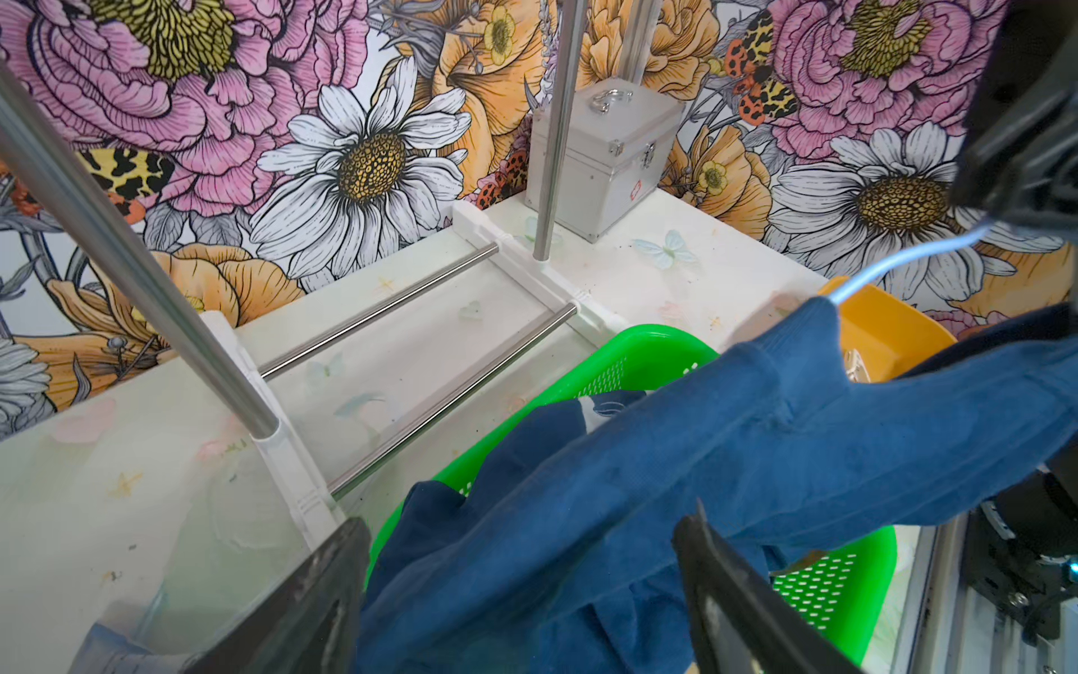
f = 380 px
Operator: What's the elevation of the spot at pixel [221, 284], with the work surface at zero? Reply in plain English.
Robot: It's 50 mm up.
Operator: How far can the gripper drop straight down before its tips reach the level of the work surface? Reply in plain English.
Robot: I'd estimate 291 mm.
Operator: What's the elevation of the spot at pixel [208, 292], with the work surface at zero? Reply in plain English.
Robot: It's 45 mm up.
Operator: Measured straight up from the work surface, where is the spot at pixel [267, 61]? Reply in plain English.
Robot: It's 254 mm up.
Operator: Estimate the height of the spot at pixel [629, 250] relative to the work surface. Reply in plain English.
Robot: It's 0 mm up.
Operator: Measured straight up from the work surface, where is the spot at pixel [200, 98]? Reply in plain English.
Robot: It's 234 mm up.
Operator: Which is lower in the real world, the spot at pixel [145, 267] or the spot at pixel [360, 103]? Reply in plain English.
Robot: It's the spot at pixel [360, 103].
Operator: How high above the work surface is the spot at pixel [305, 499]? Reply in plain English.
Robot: Its height is 44 mm.
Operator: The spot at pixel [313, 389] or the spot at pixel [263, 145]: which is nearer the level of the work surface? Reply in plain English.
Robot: The spot at pixel [313, 389] is lower.
